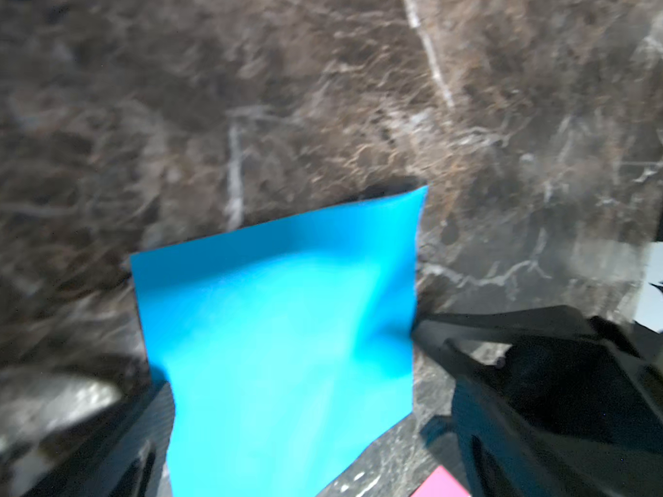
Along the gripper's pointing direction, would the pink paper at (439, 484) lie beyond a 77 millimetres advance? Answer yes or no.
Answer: No
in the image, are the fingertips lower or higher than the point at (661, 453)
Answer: In the image, the fingertips appear higher than the point at (661, 453).
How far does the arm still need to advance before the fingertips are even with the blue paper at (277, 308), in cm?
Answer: Around 2.4 centimetres to go.
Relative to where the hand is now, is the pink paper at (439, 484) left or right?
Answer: Right!
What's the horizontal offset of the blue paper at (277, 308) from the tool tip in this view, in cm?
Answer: Approximately 1.1 centimetres left.
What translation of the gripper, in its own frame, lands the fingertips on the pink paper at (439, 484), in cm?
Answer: It's 8.4 centimetres right, 15.5 centimetres down and 5.2 centimetres forward in the gripper's frame.
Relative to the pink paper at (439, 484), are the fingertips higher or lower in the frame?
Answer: In the frame, the fingertips appear higher than the pink paper at (439, 484).
